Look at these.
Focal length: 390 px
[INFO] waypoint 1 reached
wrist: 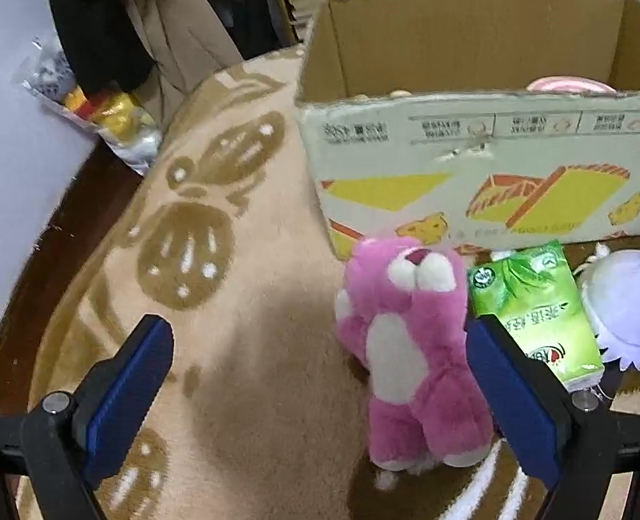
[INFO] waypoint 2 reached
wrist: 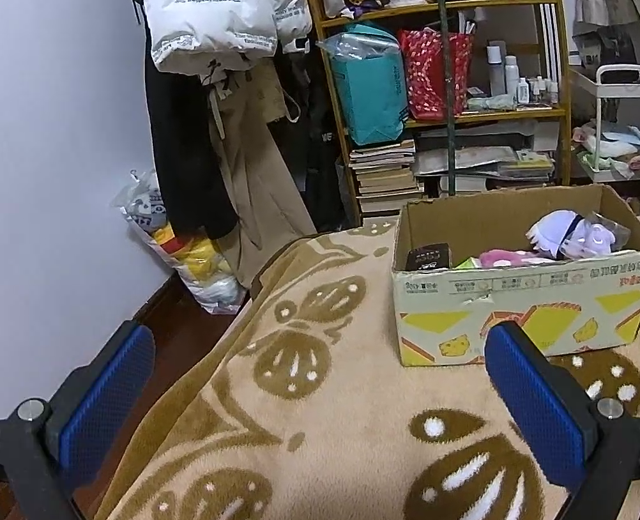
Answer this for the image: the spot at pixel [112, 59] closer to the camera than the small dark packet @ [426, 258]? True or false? false
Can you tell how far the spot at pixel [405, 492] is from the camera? approximately 10.4in
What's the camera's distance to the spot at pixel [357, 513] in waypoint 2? approximately 10.2in
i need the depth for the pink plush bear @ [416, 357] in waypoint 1 approximately 6.4in
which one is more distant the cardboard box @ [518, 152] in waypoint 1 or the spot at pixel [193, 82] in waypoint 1 the spot at pixel [193, 82] in waypoint 1
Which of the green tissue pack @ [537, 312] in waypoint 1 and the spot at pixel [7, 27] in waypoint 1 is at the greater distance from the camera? the spot at pixel [7, 27] in waypoint 1
